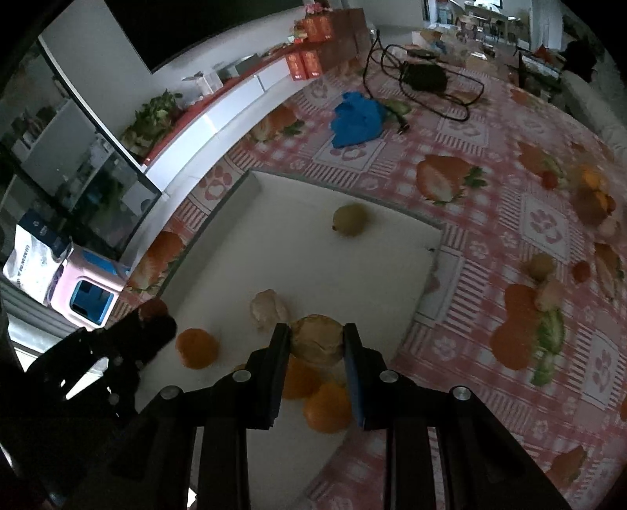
What distance separates the tray at column 269, row 236 from the yellow-green fruit at column 349, row 218?
Answer:
My estimate is 8.3cm.
Give me the width of the yellow-green fruit at column 349, row 218, please.
Answer:
Best guess: 3.0cm.
The tray vs the blue cloth at column 357, row 122, which is nearer the lens?
Answer:
The tray is nearer the lens.
From this vantage point, how far off is the yellow-green fruit at column 349, row 218?
Answer:
20.0cm.
